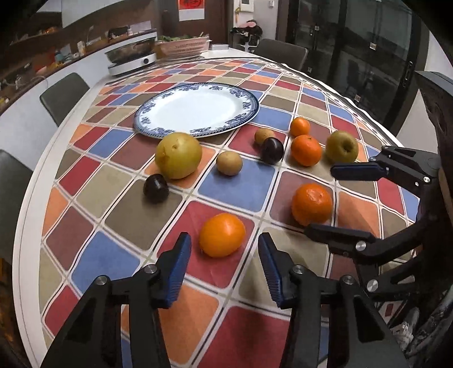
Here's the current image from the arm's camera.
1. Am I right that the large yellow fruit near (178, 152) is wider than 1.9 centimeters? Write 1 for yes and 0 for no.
1
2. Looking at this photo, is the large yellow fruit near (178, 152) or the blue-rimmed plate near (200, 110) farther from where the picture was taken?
The blue-rimmed plate.
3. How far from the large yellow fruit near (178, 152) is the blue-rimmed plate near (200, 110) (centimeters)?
Around 15.5 centimeters.
